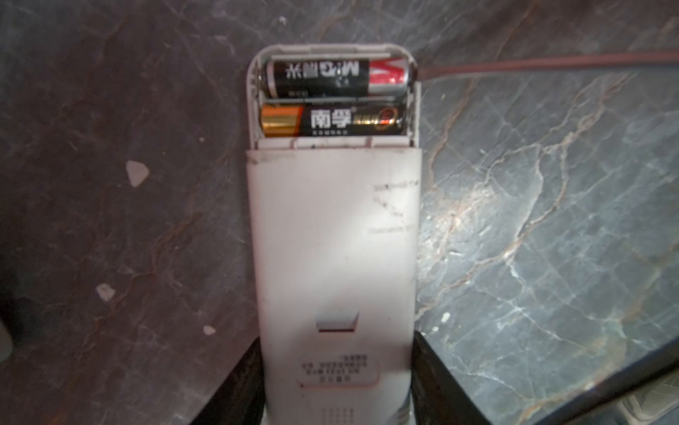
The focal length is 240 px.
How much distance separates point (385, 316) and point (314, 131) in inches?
2.31

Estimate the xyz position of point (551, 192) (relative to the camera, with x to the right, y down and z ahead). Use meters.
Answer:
(0.078, -0.006, 0.086)

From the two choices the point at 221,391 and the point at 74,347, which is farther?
the point at 74,347

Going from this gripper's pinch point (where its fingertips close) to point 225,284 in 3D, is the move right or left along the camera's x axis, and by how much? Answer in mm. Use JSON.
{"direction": "left", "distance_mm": 43}

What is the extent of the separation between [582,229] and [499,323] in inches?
1.74

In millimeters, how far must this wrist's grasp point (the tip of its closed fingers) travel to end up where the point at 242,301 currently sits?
41

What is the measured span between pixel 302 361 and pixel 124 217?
83mm

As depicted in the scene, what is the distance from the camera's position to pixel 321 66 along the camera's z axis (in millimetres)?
69

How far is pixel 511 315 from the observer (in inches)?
3.69

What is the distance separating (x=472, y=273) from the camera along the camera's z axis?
0.091 metres

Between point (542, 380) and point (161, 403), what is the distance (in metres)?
0.162

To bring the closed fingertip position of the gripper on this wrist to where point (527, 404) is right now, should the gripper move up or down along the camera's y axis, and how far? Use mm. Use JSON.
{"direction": "down", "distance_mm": 25}

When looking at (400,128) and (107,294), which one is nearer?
(400,128)

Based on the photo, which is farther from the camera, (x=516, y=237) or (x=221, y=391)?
(x=516, y=237)

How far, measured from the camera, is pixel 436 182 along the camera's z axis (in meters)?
0.086

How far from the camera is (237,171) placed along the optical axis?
0.087 metres

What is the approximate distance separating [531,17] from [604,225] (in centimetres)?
7.3

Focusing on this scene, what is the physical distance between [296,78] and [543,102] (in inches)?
3.28

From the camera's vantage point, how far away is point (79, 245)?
9.3cm

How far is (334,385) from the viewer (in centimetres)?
8.1

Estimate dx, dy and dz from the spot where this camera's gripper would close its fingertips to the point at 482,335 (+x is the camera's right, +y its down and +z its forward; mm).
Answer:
(59, -4, 1)

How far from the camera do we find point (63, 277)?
0.095 metres

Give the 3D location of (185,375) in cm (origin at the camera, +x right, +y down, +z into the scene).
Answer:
(-6.4, 6.5, 10.1)

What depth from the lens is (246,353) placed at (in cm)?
8.2

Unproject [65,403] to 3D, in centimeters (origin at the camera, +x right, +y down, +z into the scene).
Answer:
(-12.0, 7.9, 10.5)
